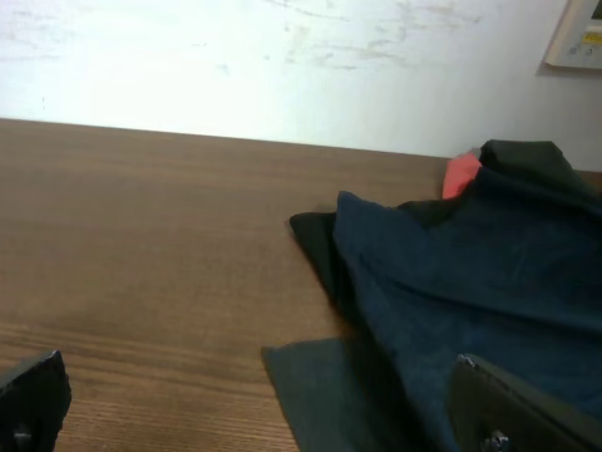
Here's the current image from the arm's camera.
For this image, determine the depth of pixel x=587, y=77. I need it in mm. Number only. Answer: 573
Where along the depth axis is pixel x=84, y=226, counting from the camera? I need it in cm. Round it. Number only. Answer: 38
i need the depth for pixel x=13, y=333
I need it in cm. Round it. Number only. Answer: 27
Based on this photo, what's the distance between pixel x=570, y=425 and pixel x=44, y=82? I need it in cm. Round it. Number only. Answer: 67
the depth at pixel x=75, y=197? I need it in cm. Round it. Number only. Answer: 42
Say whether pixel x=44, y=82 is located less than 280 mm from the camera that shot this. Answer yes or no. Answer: No
